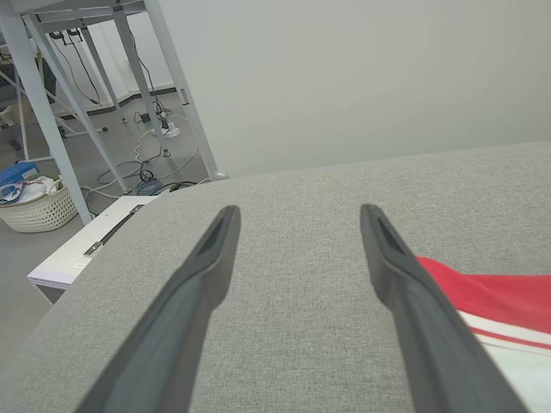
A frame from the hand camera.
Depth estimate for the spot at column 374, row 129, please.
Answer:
From where the picture was taken, the spot at column 374, row 129 is about 63.8 centimetres away.
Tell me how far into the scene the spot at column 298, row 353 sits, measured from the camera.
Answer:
The distance from the camera to the spot at column 298, row 353 comes out to 22.4 centimetres.
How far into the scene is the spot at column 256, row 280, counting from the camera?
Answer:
The distance between the lens and the spot at column 256, row 280 is 28.7 centimetres.
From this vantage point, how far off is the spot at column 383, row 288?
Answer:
The spot at column 383, row 288 is at a depth of 8.3 centimetres.
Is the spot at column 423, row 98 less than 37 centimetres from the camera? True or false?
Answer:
False.
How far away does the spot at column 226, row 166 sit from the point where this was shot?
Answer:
The z-distance from the camera to the spot at column 226, row 166 is 76.9 centimetres.
